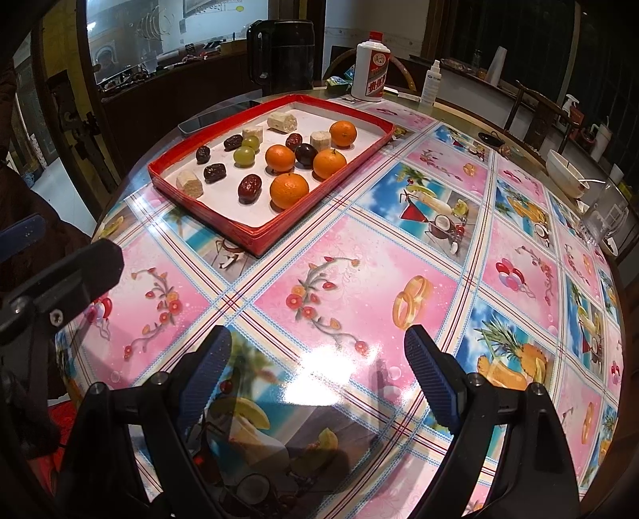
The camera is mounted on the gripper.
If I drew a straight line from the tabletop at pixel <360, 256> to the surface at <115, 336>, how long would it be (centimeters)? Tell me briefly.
Roughly 22.0 cm in a straight line.

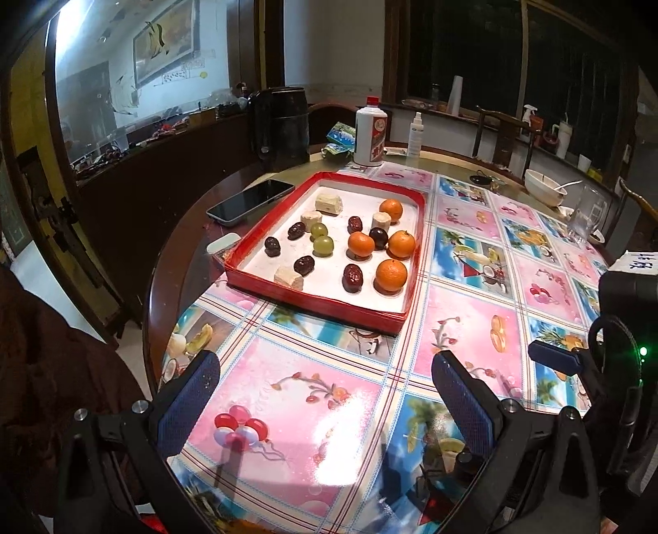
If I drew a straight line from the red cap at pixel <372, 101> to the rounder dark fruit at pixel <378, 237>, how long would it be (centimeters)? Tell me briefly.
Roughly 41.4 cm in a straight line.

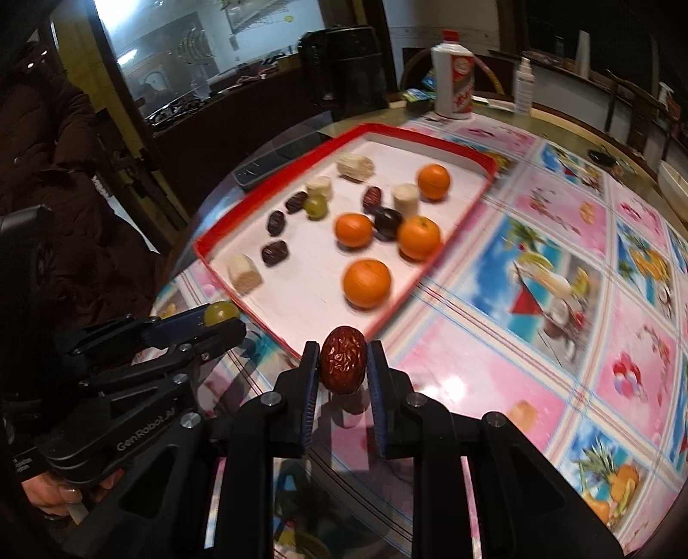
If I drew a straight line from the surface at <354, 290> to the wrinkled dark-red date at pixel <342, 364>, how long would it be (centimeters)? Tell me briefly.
Roughly 8.1 cm in a straight line.

